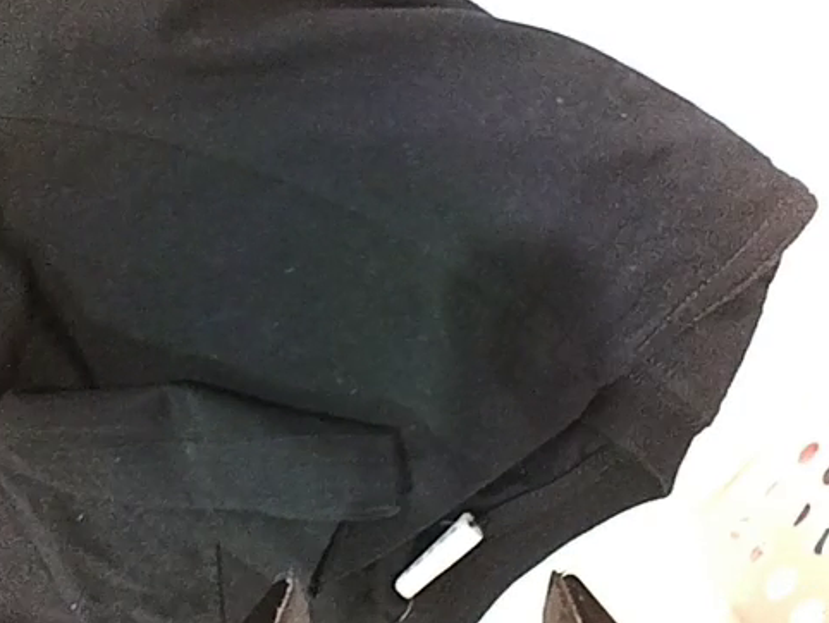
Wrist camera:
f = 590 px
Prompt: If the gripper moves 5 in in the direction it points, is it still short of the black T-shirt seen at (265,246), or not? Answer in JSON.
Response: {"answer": false}

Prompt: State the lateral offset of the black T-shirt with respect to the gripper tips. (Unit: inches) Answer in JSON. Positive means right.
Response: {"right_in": -1.7}

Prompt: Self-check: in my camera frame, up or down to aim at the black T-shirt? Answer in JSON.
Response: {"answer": "up"}

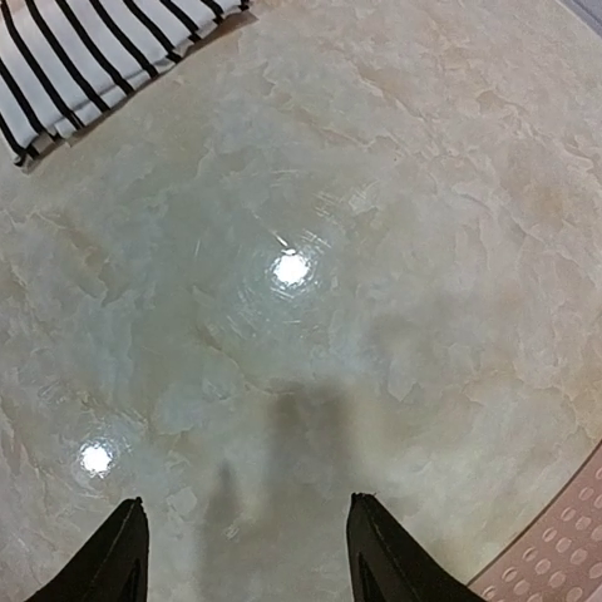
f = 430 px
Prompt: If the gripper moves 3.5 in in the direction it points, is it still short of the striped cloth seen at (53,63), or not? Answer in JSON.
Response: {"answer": true}

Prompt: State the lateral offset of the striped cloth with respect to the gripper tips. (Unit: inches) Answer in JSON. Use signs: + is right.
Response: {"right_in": -5.0}

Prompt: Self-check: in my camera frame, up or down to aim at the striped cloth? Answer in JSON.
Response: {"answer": "up"}

